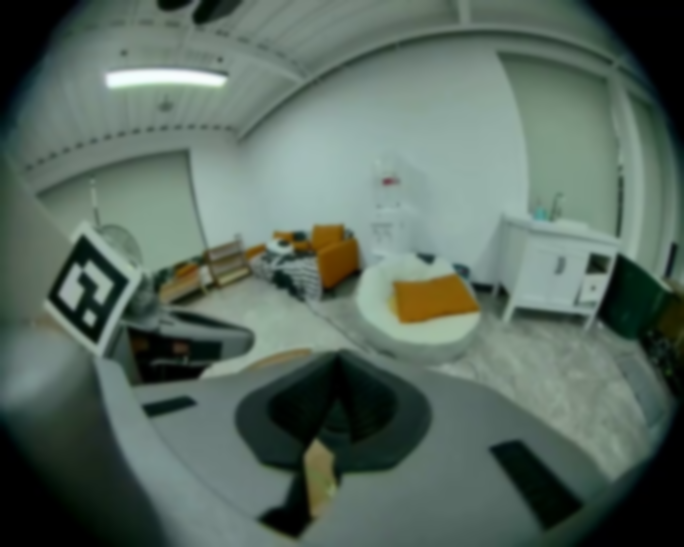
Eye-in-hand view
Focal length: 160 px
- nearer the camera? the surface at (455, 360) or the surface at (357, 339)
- The surface at (455, 360)
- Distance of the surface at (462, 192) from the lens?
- About 1.178m
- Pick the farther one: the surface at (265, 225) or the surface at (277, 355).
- The surface at (265, 225)
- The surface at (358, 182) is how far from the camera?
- About 1.682m
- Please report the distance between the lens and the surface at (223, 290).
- About 2.377m
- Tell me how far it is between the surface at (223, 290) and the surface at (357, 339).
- About 2.414m
